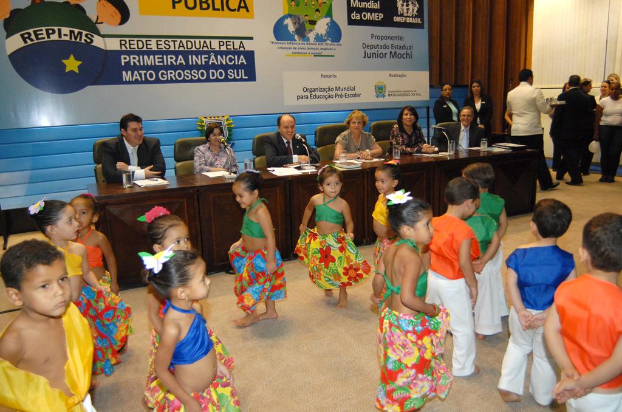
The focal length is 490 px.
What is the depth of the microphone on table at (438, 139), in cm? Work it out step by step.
Opposite edges: (440, 124), (440, 151)
True span ≈ 30.9 cm
Span in the image = 151 − 124 = 27 px
Distance from the camera = focal length × true span ÷ span in the image = 490 × 30.9 ÷ 27 = 560.8 cm
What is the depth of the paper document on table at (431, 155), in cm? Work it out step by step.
Opposite edges: (414, 155), (448, 153)
True span ≈ 36.8 cm
Span in the image = √((448 − 414)² + (155 − 153)²) = 34 px
Distance from the camera = focal length × true span ÷ span in the image = 490 × 36.8 ÷ 34 = 530.4 cm
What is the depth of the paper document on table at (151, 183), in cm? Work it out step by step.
Opposite edges: (135, 184), (167, 180)
True span ≈ 27.4 cm
Span in the image = √((167 − 135)² + (184 − 180)²) = 32 px
Distance from the camera = focal length × true span ÷ span in the image = 490 × 27.4 ÷ 32 = 419.6 cm
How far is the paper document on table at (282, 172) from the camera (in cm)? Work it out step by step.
Opposite edges: (269, 171), (301, 171)
True span ≈ 29.4 cm
Span in the image = 301 − 269 = 32 px
Distance from the camera = focal length × true span ÷ span in the image = 490 × 29.4 ÷ 32 = 450.2 cm
